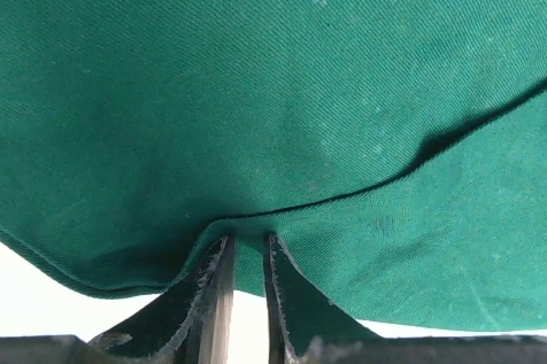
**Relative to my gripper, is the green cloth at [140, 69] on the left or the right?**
Left.

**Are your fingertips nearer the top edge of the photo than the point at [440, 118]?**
No.

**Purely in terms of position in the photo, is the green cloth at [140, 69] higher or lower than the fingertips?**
Higher.

